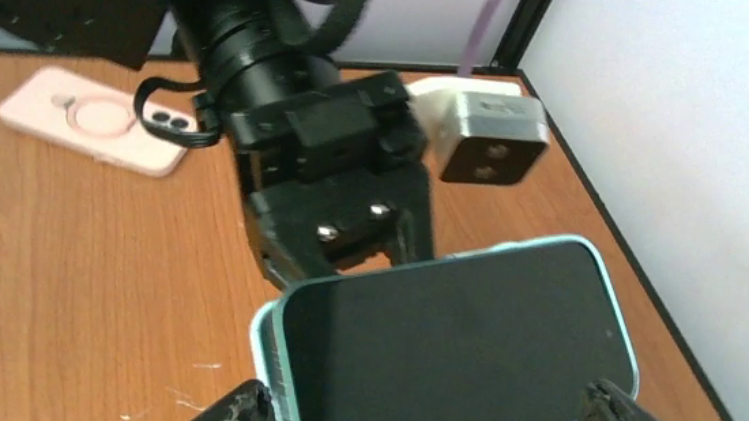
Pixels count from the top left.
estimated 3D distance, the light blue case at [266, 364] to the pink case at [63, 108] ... 42.7 centimeters.
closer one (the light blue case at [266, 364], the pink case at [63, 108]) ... The light blue case.
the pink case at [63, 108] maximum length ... 15.6 centimeters.
